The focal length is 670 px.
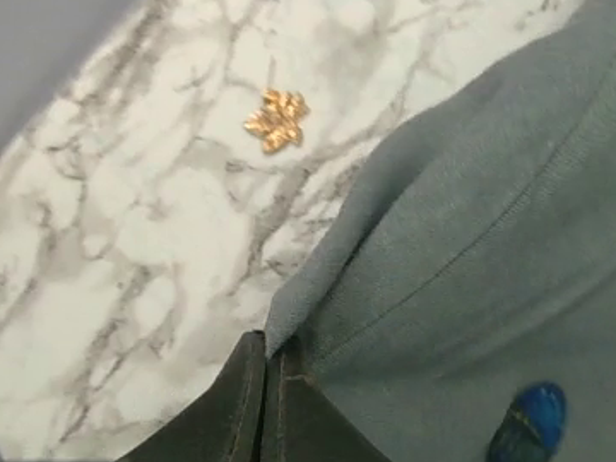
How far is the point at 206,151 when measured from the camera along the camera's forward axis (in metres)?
0.431

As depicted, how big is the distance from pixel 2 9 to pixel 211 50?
13.8 centimetres

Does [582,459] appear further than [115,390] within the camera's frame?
No

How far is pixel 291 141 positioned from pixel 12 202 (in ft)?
0.741

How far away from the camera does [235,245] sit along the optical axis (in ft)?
1.333

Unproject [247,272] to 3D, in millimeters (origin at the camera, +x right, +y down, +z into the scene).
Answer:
(-36, 25, 399)

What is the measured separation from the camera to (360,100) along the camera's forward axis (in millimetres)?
394

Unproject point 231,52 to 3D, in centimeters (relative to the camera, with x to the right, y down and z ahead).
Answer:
(-4.9, -11.5, 44.0)

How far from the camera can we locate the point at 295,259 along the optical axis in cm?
38.8

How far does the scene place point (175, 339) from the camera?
408mm

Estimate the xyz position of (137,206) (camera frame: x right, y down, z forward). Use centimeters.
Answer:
(-11.2, -1.6, 44.3)

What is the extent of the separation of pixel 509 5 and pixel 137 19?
25.6 cm

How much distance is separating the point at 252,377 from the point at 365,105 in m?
0.299

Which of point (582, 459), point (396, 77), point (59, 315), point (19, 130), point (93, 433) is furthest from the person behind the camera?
point (19, 130)

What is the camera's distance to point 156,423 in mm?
400

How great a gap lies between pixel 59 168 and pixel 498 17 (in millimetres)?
310

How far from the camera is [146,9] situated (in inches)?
18.88

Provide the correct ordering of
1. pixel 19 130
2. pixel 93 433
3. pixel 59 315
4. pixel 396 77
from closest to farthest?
pixel 396 77 < pixel 93 433 < pixel 59 315 < pixel 19 130

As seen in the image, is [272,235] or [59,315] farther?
[59,315]

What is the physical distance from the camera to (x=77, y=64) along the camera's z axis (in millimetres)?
495

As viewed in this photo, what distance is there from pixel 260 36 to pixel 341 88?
0.071 meters

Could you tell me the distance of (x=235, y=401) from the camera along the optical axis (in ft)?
0.333

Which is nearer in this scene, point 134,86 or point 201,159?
point 201,159
